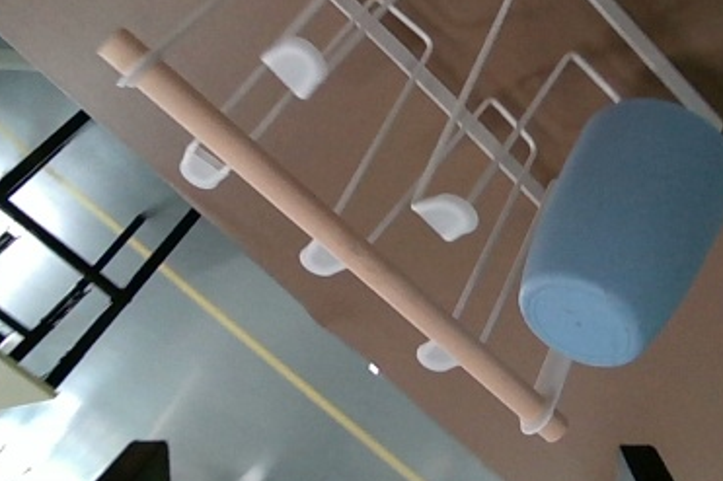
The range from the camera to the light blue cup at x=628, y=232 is 29 cm.
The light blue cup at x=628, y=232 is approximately 7 cm in width.
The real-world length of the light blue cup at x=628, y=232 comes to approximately 11 cm.
